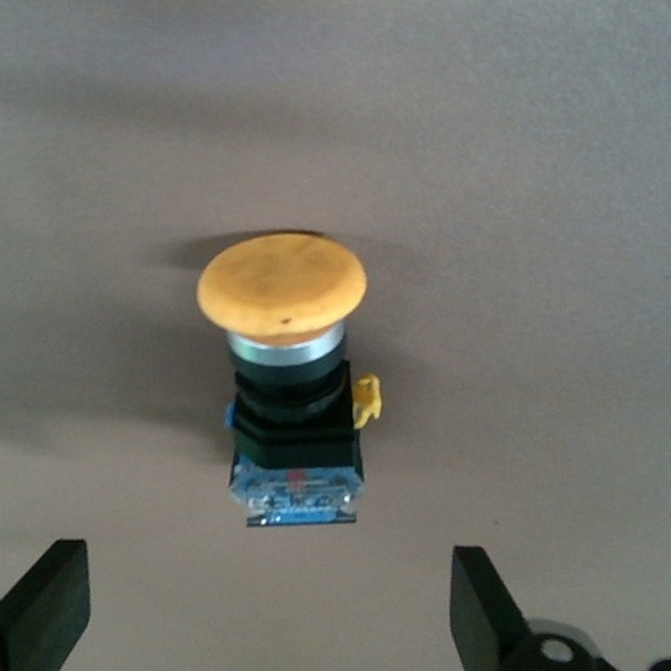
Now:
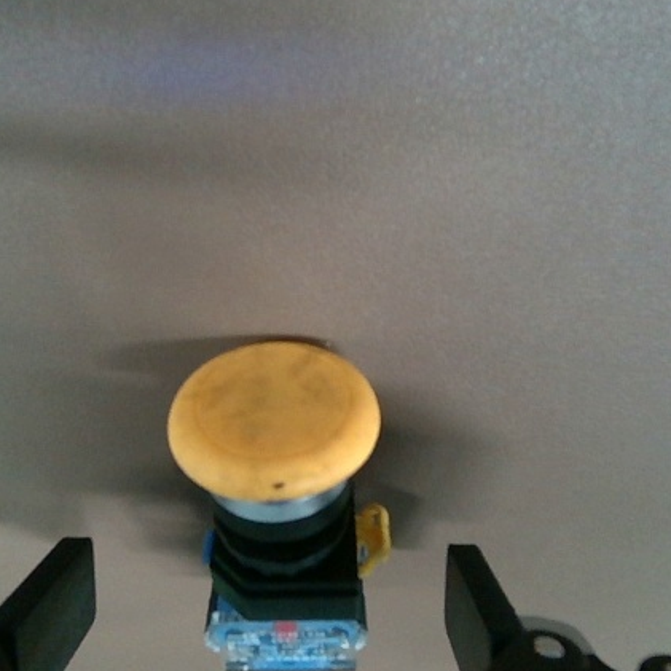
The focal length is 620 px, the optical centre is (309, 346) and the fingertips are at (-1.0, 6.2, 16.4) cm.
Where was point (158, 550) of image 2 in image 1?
[173, 452]
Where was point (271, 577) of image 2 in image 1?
[282, 425]
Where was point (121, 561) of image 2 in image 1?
[136, 474]
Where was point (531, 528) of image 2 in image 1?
[504, 405]
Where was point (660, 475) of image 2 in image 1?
[611, 353]
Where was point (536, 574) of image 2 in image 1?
[512, 451]
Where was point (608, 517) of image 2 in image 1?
[570, 394]
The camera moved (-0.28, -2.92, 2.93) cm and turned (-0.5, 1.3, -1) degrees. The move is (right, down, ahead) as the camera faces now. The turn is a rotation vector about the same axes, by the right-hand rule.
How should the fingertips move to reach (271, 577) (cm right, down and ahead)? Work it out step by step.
Same point in image 1: (282, 425)
Lens distortion: small
Without the rotation = (282, 425) rotated by (0.5, -1.3, 1) degrees = (267, 419)
Parallax in y = 419 − 577 = -158 px
Pixels from centre = 419 − 346 = 73 px
Depth = (focal length × move down − pixels from centre × move ahead) / parallax = (620 × (-2.92) − 73 × 2.93) / (-158) = (-1810.4 − 213.89) / (-158) = -2024.29 / (-158) = 12.8 cm
Right of the camera = (x − centre x) × depth / focal length = (271 − 309) × 12.8 / 620 = -0.8 cm
Down from the camera = (y − centre y) × depth / focal length = (577 − 346) × 12.8 / 620 = 4.8 cm
Offset = (right, down, depth) − fingertips = (-0.8, 4.8, 12.8) − (-1.0, 6.2, 16.4) = (0.2, -1.4, -3.6) cm
Between the fingers? maybe
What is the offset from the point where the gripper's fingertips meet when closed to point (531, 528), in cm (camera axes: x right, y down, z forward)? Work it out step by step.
Same point in image 1: (504, 405)
Lens distortion: small
Without the rotation = (504, 405) rotated by (0.5, -1.3, 1) degrees = (487, 402)
Parallax in y = 402 − 528 = -126 px
Pixels from centre = 402 − 346 = 56 px
Depth = (focal length × move down − pixels from centre × move ahead) / parallax = (620 × (-2.92) − 56 × 2.93) / (-126) = (-1810.4 − 164.08) / (-126) = -1974.48 / (-126) = 15.7 cm
Right of the camera = (x − centre x) × depth / focal length = (531 − 309) × 15.7 / 620 = 5.6 cm
Down from the camera = (y − centre y) × depth / focal length = (528 − 346) × 15.7 / 620 = 4.6 cm
Offset = (right, down, depth) − fingertips = (5.6, 4.6, 15.7) − (-1.0, 6.2, 16.4) = (6.6, -1.6, -0.7) cm
Between the fingers? no
